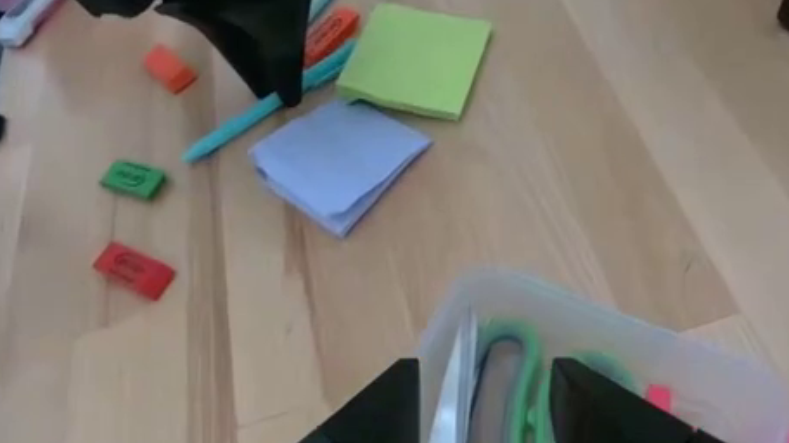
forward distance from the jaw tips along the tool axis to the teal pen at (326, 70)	28.7cm
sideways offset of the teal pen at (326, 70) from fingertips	7.7cm left
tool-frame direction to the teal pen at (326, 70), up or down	up
